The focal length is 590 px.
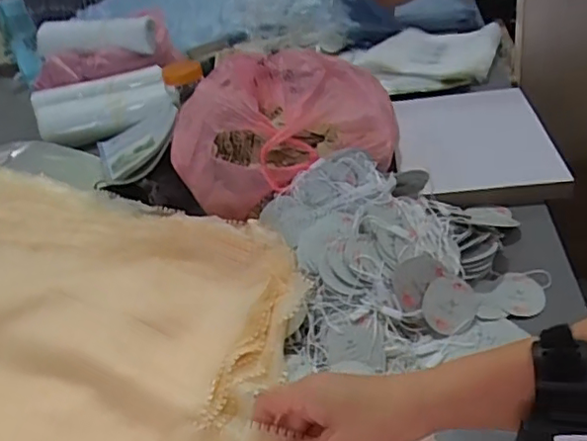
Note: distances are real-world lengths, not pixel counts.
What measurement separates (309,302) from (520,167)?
629mm

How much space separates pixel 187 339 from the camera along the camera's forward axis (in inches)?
22.35

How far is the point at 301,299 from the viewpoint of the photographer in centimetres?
57.3

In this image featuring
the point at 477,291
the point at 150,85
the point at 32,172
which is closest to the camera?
the point at 477,291

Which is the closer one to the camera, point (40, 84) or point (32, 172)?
point (32, 172)

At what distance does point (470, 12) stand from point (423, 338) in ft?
2.621

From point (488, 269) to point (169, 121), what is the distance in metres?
0.508

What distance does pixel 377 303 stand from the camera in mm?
552

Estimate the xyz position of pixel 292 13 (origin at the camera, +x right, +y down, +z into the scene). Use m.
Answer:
(-0.003, -0.360, 1.032)

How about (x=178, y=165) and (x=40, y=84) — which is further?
(x=40, y=84)

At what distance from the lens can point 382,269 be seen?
56.3 cm

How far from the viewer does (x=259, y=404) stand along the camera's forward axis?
0.439 metres

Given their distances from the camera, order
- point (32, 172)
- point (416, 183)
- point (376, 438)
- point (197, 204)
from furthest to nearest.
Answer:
point (32, 172) > point (197, 204) > point (416, 183) > point (376, 438)

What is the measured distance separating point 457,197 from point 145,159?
401mm

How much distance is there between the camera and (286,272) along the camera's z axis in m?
0.595

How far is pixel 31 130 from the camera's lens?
955mm

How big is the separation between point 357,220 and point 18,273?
379 mm

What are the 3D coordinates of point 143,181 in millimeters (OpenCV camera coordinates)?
(-198, -52, 785)

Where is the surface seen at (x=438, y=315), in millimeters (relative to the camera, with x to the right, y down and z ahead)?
(134, 88, 551)

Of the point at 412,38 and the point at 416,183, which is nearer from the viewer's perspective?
the point at 416,183

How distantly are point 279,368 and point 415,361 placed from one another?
0.121m

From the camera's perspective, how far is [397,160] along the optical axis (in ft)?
2.500

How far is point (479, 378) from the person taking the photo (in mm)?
403
